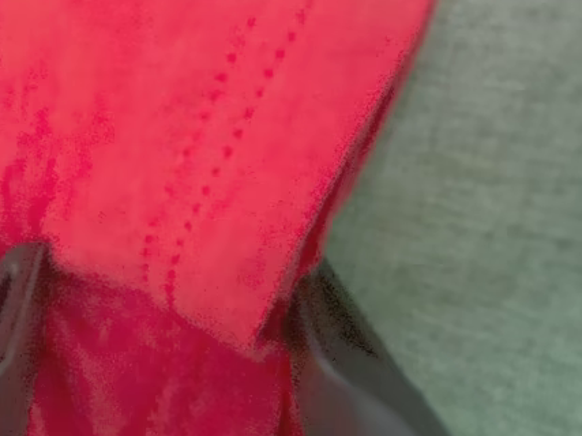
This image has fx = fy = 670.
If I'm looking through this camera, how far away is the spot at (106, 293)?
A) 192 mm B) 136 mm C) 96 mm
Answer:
C
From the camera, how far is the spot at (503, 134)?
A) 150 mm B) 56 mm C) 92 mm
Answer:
C
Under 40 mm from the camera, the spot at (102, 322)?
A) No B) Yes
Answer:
A
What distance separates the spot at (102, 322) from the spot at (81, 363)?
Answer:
7 mm.
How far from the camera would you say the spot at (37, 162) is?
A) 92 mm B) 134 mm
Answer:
A
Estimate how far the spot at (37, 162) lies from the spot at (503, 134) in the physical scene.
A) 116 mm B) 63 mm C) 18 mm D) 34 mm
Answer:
B
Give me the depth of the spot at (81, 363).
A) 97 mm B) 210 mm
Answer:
A
